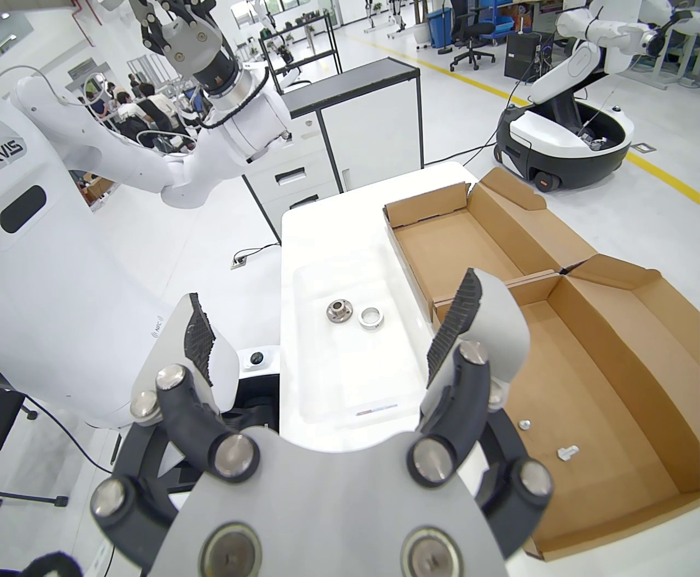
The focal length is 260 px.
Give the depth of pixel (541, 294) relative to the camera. 18 inches
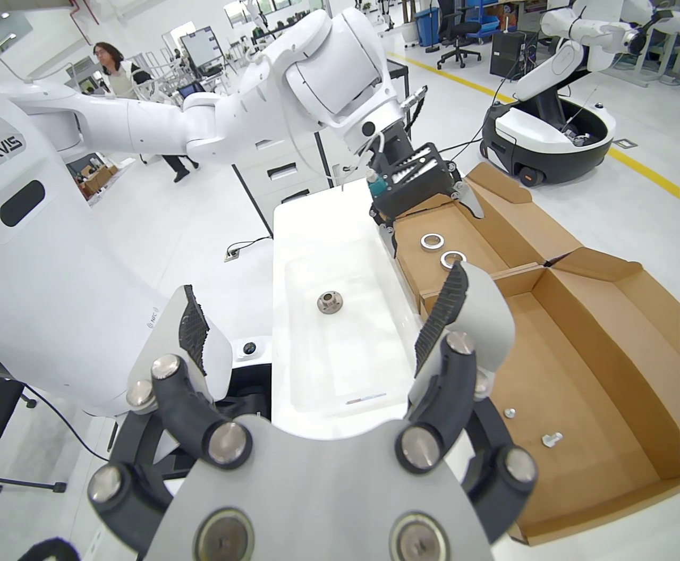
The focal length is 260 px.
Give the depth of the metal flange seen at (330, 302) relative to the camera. 21 inches
